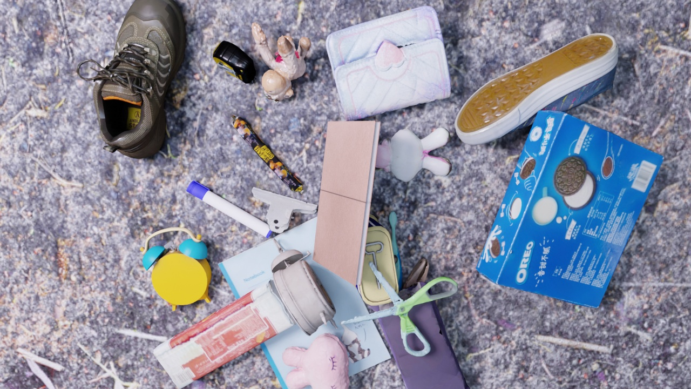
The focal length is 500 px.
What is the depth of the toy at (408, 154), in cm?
72.2
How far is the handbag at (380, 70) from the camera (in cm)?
69.2
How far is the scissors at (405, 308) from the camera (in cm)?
67.5
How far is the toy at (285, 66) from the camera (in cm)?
70.1
